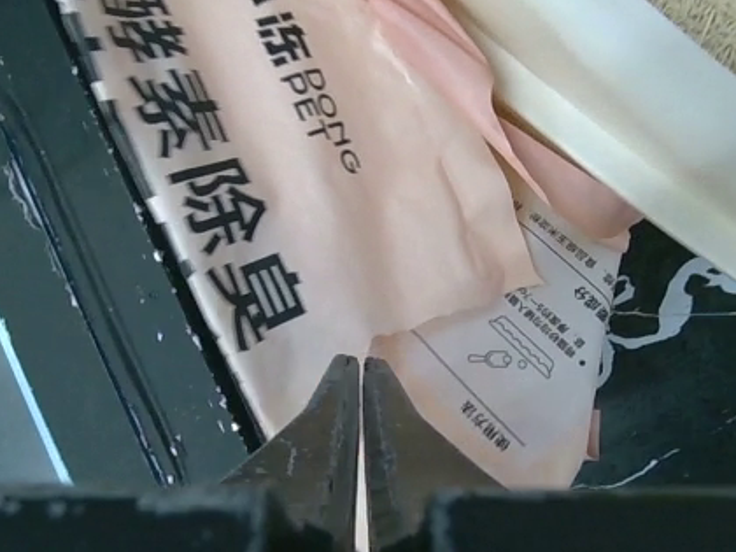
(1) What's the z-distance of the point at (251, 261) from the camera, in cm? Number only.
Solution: 18.2
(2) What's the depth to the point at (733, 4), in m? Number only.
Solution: 0.254
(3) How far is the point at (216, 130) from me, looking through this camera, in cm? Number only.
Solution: 18.4
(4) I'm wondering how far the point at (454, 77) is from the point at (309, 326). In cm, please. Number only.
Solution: 8.8
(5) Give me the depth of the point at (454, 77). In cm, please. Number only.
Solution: 20.8
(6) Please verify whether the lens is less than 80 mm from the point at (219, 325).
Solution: no
